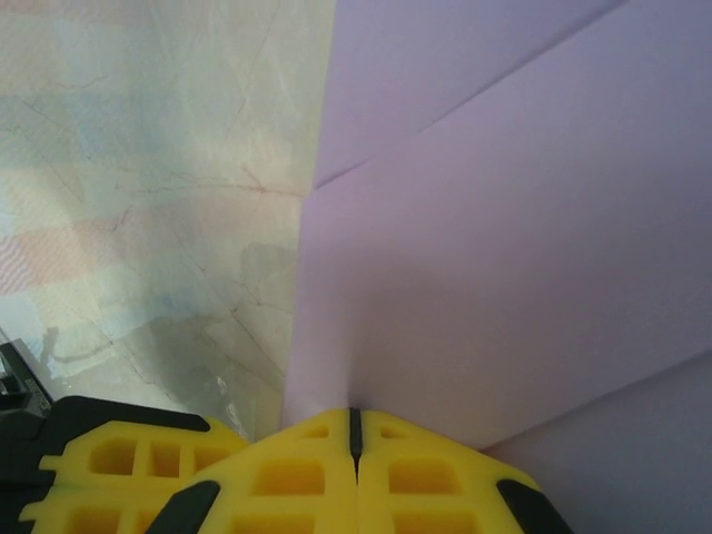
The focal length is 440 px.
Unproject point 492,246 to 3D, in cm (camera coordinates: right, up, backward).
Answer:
(2.0, 0.3, -6.2)

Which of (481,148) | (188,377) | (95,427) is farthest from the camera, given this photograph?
(188,377)

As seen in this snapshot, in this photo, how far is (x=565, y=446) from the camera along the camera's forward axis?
0.064 meters

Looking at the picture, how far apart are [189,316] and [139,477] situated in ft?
0.158

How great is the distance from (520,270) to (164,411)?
0.345ft

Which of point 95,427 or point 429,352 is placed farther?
point 95,427

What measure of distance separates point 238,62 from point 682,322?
0.084 meters

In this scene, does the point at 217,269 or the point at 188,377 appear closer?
the point at 217,269

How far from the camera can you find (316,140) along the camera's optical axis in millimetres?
78

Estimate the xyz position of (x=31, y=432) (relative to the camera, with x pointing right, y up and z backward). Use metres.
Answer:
(-0.074, -0.038, -0.101)

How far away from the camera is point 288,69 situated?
0.077 metres

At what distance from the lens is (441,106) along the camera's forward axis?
61mm

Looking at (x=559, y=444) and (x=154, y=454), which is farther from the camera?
(x=154, y=454)

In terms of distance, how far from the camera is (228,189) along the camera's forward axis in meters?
0.101

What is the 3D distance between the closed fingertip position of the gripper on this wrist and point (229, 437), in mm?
48

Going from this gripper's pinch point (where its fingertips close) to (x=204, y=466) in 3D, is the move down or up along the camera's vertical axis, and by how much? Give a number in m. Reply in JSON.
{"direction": "down", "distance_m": 0.017}

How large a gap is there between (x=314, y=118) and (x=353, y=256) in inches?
1.00

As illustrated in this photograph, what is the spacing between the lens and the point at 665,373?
0.052 metres

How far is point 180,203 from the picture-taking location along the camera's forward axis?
11.8 centimetres

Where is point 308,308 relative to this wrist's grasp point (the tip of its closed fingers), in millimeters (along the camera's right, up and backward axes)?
(-11, 26, -2)

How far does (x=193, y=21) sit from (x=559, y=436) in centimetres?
10.3

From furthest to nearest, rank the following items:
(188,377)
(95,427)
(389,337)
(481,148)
(188,377), (95,427), (389,337), (481,148)

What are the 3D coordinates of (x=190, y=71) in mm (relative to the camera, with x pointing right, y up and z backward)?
(-36, 44, -96)

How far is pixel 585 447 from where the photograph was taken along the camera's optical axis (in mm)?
62

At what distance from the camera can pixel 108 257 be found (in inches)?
6.59

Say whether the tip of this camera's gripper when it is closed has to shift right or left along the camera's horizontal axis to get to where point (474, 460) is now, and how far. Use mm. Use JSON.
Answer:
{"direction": "right", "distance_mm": 18}

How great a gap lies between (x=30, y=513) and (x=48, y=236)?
16.7 cm
